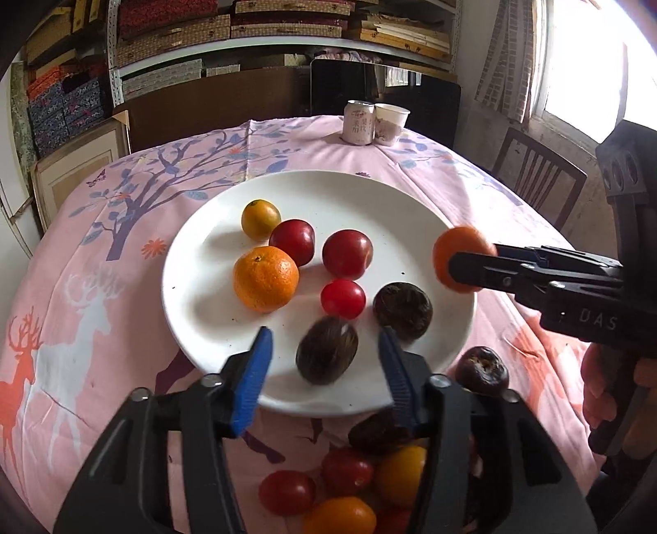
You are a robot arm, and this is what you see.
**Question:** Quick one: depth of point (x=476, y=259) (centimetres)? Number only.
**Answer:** 12.4

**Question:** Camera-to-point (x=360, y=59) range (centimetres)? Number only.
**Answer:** 100.1

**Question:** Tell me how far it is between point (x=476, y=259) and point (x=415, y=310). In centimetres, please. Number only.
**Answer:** 5.6

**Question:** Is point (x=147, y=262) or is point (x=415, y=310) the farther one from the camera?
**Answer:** point (x=147, y=262)

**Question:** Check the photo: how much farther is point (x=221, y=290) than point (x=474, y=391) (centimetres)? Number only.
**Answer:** 5.7

